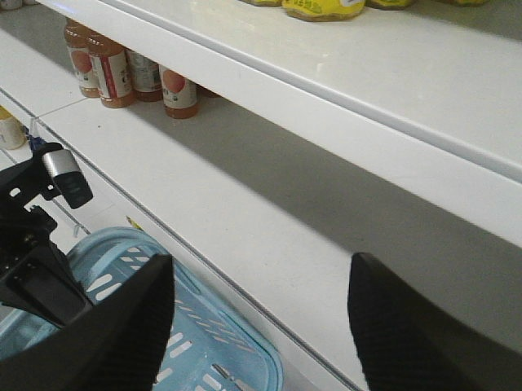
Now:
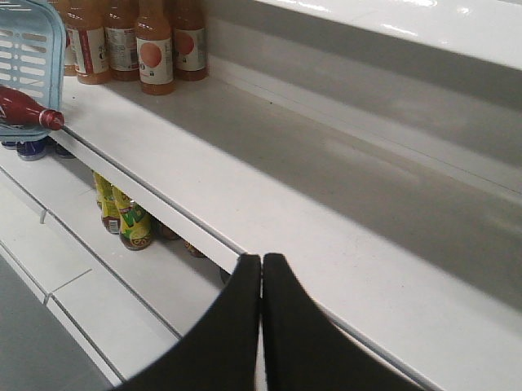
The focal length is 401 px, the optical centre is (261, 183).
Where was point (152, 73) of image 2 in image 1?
[175, 98]
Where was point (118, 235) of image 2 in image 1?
hidden
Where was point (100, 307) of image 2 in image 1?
hidden
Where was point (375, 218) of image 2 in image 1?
[406, 271]
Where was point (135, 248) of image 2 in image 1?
hidden
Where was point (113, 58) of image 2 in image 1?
[136, 80]
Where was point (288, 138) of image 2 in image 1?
[315, 169]
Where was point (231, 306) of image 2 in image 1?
on the gripper
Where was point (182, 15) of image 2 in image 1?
hidden
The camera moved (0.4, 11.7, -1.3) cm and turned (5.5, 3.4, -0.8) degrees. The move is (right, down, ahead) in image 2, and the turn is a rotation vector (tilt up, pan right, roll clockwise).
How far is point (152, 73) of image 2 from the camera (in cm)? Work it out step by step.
In image 1: (175, 98)
Lens distortion: small
With the camera's turn undone = (175, 98) rotated by (-5.5, -3.4, 0.8) degrees = (152, 135)
Disparity in y = 135 − 73 = 62 px
Pixels from centre = 135 − 183 = -48 px
Depth = (focal length × move down − pixels from centre × move ahead) / disparity = (401 × 11.7 − (-48) × (-1.3)) / 62 = (4691.7 − 62.4) / 62 = 4629.3 / 62 = 74.7 cm
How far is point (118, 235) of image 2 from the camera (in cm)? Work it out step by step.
In image 1: hidden, so can't triangulate
Depth ≈ 88.7 cm
